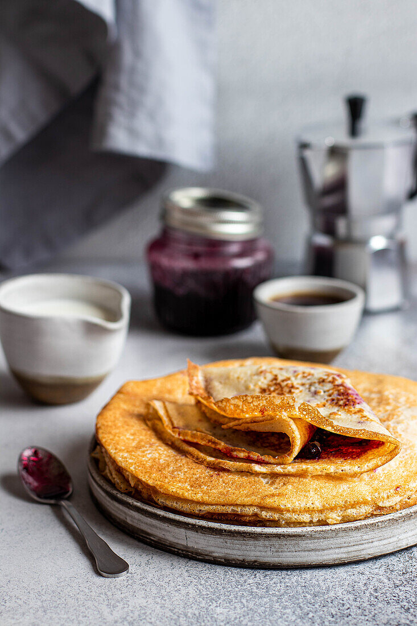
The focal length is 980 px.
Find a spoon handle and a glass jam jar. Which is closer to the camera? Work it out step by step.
Spoon handle: at (98, 546), depth ~ 48.1 cm
Glass jam jar: at (209, 261), depth ~ 73.4 cm
Depths: 48.1 < 73.4
Closer to the camera: spoon handle
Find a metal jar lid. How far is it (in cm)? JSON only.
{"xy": [213, 213], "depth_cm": 72.5}
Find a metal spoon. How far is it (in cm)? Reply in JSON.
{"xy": [57, 492], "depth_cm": 52.1}
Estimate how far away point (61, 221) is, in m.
0.910
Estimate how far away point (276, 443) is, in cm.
50.5
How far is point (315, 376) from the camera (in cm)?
52.6
